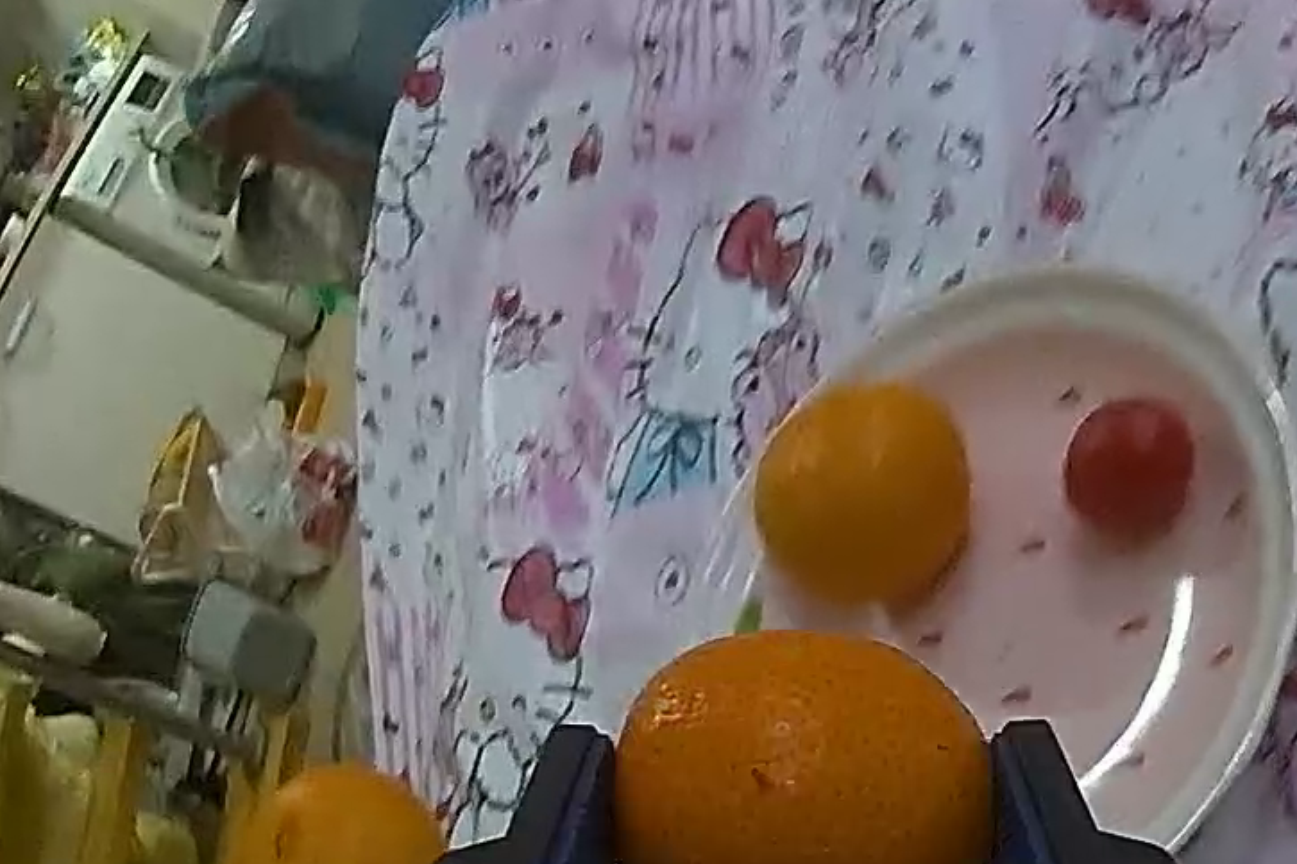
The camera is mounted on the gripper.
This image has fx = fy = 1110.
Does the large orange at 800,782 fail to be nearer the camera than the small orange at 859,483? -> no
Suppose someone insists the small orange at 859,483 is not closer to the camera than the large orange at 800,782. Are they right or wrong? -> right
